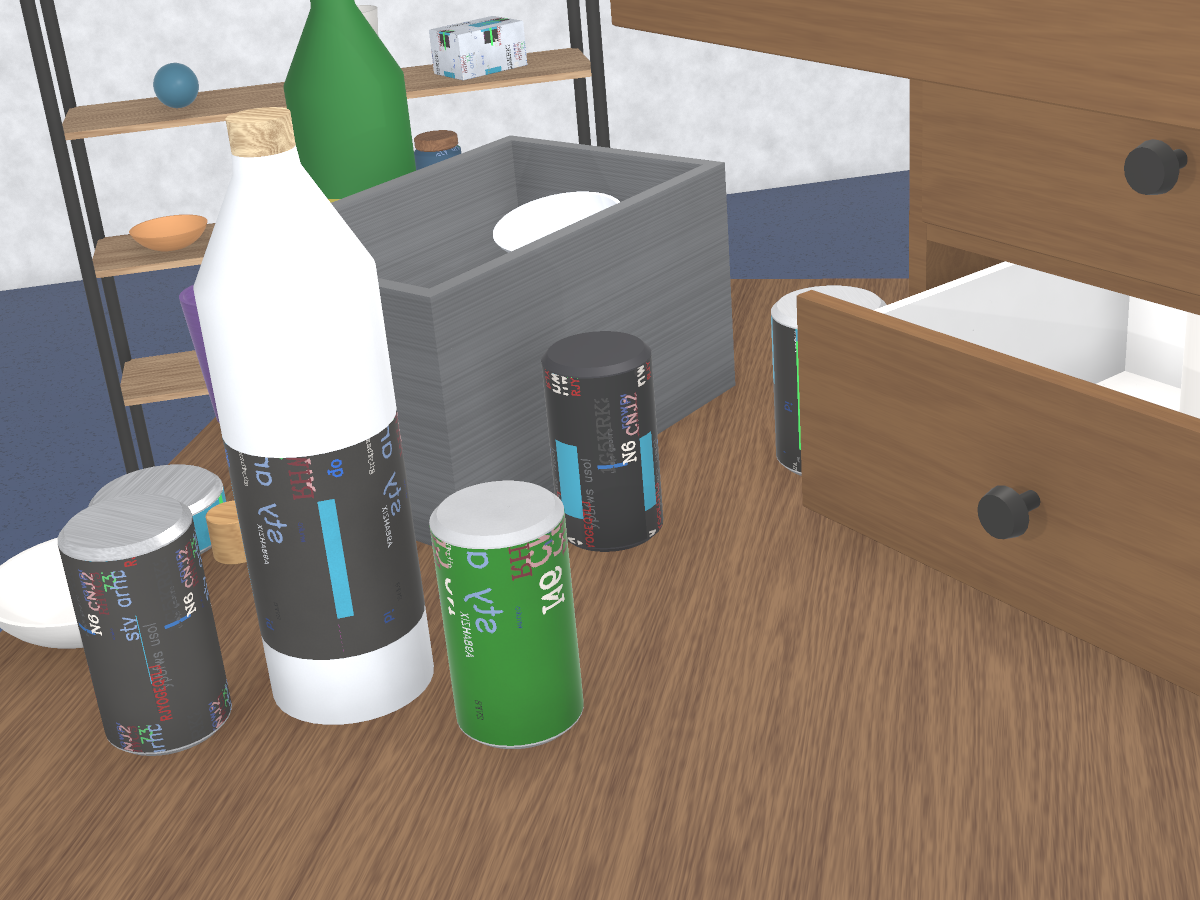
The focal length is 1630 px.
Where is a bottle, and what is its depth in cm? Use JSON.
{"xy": [311, 437], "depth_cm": 78.2}
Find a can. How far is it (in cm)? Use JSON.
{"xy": [508, 613], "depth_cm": 78.1}
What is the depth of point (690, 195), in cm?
111.7
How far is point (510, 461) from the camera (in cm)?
102.3
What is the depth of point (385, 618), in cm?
83.7
